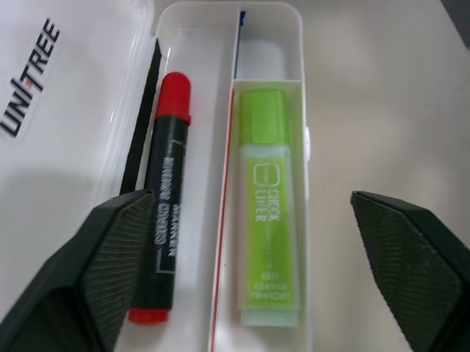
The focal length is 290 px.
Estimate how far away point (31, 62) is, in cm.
10.6
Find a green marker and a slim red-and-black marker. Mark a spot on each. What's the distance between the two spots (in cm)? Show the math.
Green marker: at (268, 293), depth ~ 11.2 cm
Slim red-and-black marker: at (152, 303), depth ~ 11.0 cm
Gap in the image plane ~ 4.5 cm
Depth gap = 11.2 - 11.0 = 0.2 cm
Distance = sqrt(gap in the image plane**2 + depth gap**2) = sqrt(4.5**2 + 0.2**2) = 4.5 cm
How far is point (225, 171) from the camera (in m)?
0.138
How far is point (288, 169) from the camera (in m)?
0.136
